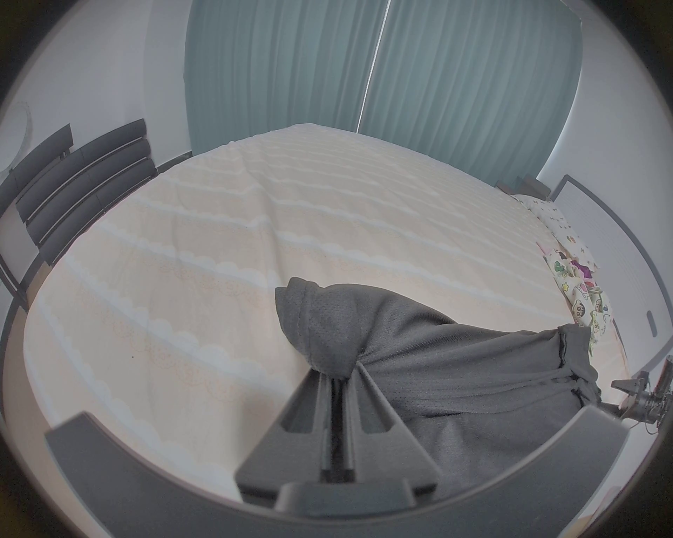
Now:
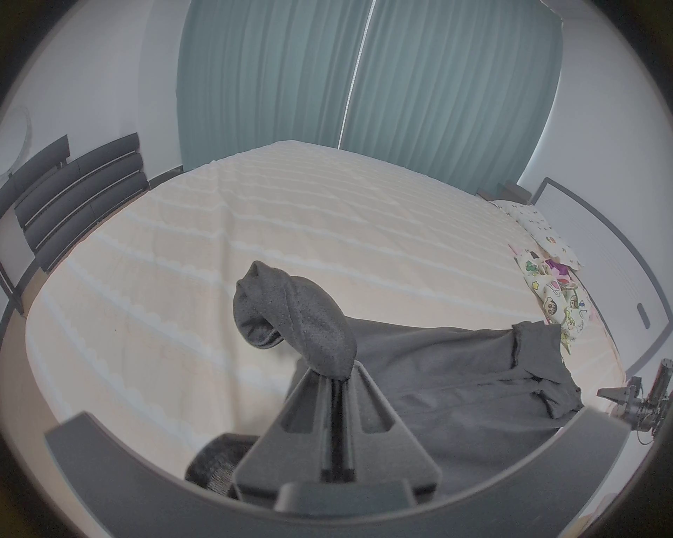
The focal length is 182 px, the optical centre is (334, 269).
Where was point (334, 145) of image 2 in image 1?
[353, 130]
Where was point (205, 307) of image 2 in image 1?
[261, 322]
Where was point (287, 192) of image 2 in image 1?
[325, 176]
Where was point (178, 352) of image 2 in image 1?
[235, 393]
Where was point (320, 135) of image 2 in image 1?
[338, 119]
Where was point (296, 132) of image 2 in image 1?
[312, 117]
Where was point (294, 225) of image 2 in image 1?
[346, 214]
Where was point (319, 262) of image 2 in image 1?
[387, 260]
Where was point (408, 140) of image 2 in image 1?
[429, 128]
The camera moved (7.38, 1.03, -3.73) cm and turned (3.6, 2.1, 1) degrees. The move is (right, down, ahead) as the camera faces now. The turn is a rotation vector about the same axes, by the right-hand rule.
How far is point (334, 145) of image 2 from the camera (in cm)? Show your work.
Same point in image 1: (353, 130)
Lens distortion: too large to triangulate
Depth by eye ≈ 127.5 cm
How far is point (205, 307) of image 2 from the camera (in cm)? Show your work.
Same point in image 1: (261, 322)
Lens distortion: too large to triangulate
Depth by eye ≈ 16.1 cm
